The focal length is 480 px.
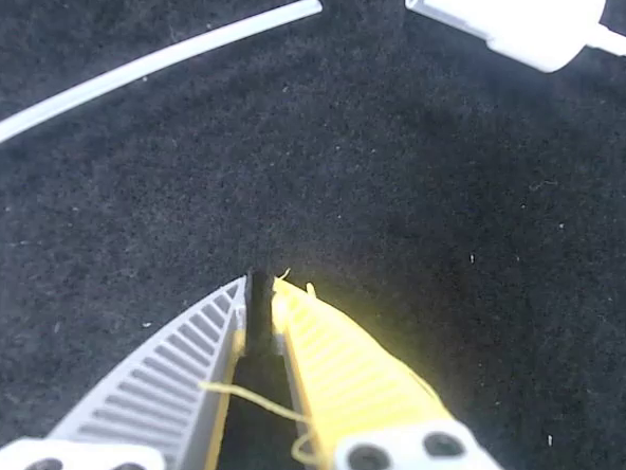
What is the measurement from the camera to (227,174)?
0.397 ft

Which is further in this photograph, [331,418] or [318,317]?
[318,317]

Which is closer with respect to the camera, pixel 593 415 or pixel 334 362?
pixel 334 362

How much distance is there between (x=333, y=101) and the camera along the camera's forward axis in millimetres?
125

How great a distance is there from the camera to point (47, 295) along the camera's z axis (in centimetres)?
11.5

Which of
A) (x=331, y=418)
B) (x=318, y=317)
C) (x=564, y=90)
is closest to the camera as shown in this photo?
(x=331, y=418)

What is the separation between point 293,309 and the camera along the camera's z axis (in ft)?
0.37

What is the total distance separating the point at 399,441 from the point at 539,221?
0.09 meters

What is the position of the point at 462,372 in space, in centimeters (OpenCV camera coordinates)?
(4.2, 3.8, 13.7)

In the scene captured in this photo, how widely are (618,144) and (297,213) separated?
96 mm

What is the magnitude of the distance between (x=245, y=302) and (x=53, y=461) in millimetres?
57

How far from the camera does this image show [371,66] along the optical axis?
0.13m

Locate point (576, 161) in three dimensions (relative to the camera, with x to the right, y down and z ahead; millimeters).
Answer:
(75, -21, 139)

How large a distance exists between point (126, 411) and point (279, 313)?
4.4cm

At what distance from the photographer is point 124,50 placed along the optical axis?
0.377ft

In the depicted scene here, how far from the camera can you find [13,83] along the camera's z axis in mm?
111

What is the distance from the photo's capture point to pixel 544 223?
139mm

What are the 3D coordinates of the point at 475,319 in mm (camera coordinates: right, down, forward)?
(45, 24, 137)

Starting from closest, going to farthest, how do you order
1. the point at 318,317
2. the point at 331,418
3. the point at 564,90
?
the point at 331,418 < the point at 318,317 < the point at 564,90

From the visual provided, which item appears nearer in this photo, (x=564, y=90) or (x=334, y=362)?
(x=334, y=362)

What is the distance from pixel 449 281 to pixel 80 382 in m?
0.10

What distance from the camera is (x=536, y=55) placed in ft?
0.40

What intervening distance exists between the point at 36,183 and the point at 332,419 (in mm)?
87
